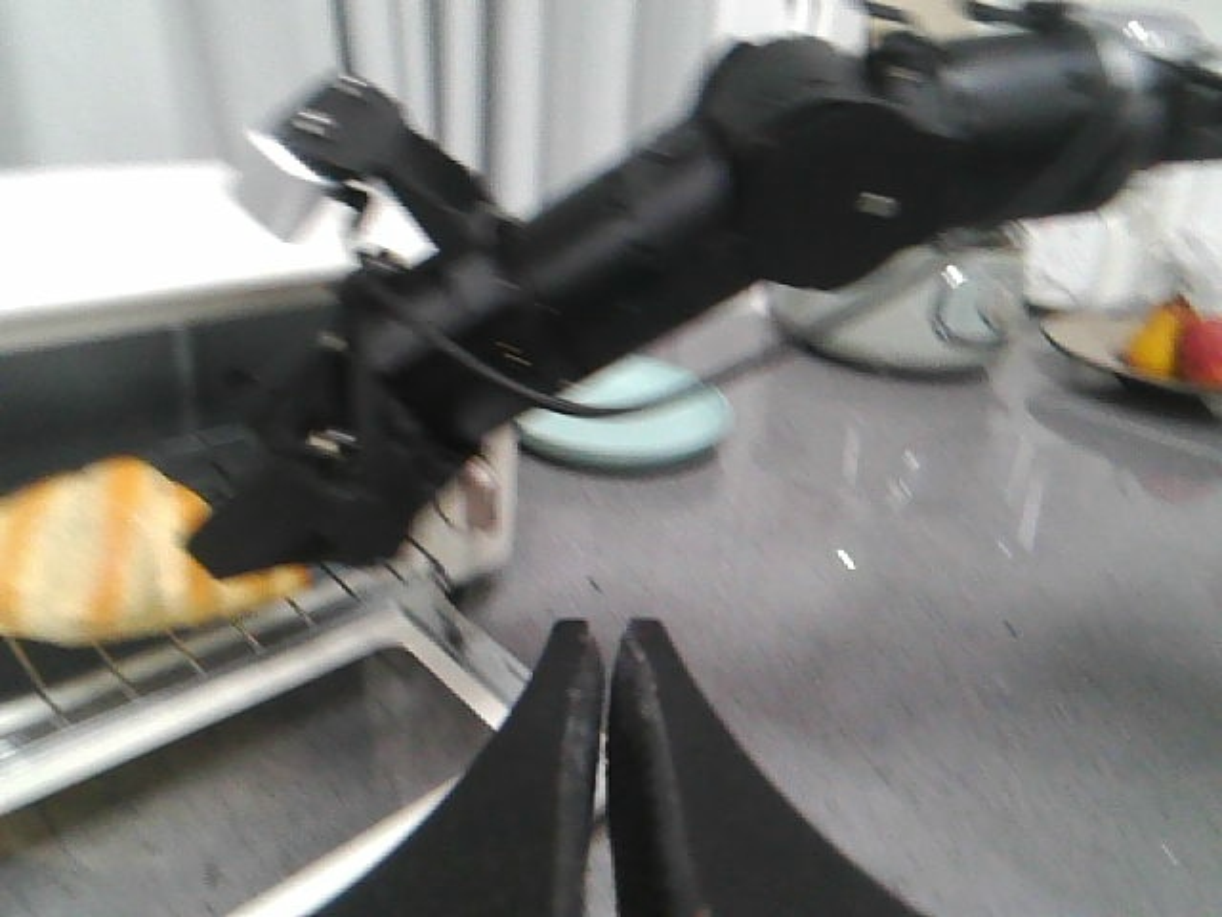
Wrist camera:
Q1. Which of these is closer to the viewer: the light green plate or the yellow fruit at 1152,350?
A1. the light green plate

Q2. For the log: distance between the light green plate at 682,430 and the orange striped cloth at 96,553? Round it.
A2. 48 centimetres

